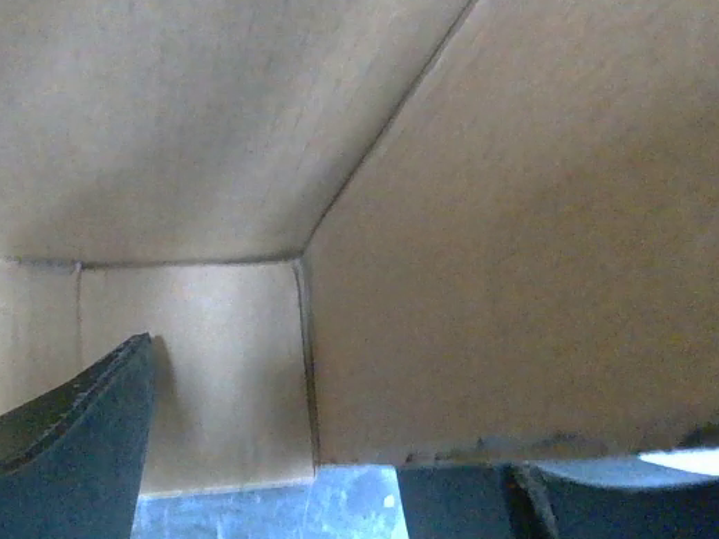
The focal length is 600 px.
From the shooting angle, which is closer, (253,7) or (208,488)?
(253,7)

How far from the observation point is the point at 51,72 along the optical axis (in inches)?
3.13

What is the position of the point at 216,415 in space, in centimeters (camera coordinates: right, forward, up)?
(-3.6, 14.5, -3.6)

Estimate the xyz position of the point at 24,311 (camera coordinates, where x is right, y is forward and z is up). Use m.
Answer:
(-0.081, 0.134, -0.010)

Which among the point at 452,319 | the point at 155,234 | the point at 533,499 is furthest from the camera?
the point at 155,234

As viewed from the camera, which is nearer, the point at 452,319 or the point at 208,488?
the point at 452,319

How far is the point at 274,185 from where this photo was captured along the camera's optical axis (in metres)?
0.119

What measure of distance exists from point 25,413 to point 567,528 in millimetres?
77

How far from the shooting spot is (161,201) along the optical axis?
0.118 m

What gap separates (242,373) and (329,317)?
1.15 inches

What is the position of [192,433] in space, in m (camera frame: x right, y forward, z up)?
(-0.041, 0.143, -0.040)

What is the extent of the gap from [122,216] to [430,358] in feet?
0.234

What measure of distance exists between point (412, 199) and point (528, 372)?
0.118 feet

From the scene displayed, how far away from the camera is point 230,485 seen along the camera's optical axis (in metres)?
0.148

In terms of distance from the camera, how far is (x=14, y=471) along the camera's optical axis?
64 millimetres

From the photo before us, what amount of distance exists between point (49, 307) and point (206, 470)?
0.184 feet

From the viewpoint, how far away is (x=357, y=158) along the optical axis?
11.5cm

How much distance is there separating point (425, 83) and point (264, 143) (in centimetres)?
2.9

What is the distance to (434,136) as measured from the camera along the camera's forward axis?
92mm

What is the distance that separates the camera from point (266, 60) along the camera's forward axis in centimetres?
8.5

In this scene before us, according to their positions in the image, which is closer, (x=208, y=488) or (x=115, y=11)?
(x=115, y=11)

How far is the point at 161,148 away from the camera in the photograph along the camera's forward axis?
0.332 feet

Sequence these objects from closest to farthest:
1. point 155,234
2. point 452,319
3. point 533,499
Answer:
point 533,499, point 452,319, point 155,234
